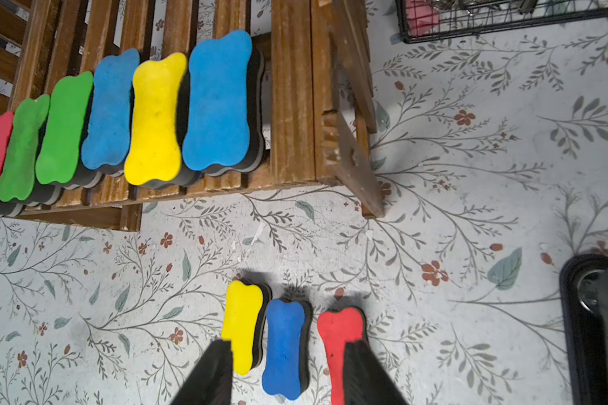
### The yellow eraser near (246, 302) sits on which side of the fingers, left or right?
Left, no doubt.

### The blue eraser near (106, 143) sits on which side of the fingers, left or right?
Left, no doubt.

### vertical offset of the blue eraser near (106, 143) from the tool axis in the gripper frame?
Estimate: 2 cm up.

### How much more must the gripper move forward for its fingers to be level with the yellow eraser near (246, 302)?
Something like 15 cm.

